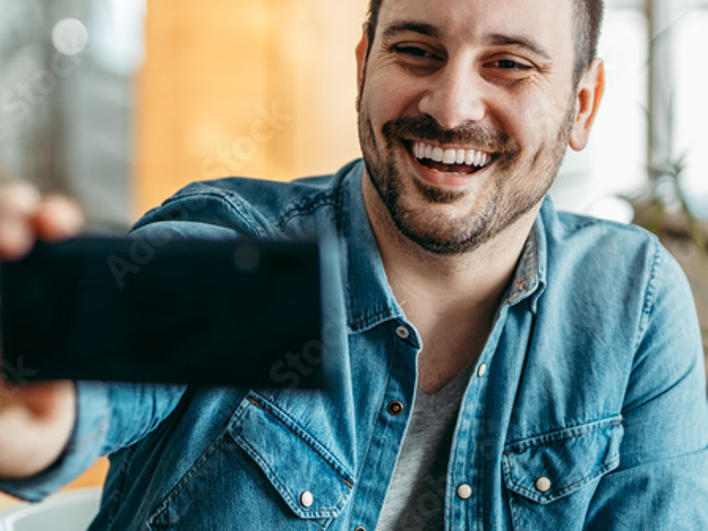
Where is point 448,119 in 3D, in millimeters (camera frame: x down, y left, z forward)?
(-130, -84, 1152)

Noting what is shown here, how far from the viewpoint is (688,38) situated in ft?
10.7

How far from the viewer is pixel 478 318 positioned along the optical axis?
1288 millimetres

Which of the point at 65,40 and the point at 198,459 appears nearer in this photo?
the point at 198,459

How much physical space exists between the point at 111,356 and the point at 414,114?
0.57 metres

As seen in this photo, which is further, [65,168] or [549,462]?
[65,168]

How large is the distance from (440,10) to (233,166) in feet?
9.79

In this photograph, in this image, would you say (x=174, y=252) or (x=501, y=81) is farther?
(x=501, y=81)

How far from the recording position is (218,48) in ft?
13.3

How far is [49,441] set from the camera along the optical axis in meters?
0.83

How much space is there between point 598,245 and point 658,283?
75 mm

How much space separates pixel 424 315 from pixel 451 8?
0.30 metres

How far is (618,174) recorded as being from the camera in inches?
149

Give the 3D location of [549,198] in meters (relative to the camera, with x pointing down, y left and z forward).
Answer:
(-0.07, -0.21, 1.38)

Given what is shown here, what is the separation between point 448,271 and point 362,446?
19 centimetres

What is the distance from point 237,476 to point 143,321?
20.3 inches

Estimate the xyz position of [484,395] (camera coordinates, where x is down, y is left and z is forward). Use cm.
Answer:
(12, -12, 125)

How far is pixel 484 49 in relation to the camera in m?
1.17

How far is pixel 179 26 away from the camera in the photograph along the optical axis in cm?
400

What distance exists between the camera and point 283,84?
4.09m

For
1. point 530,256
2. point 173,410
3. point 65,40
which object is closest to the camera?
point 173,410

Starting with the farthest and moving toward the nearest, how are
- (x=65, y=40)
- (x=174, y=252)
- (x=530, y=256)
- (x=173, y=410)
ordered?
1. (x=65, y=40)
2. (x=530, y=256)
3. (x=173, y=410)
4. (x=174, y=252)

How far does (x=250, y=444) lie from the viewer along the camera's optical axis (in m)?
1.15
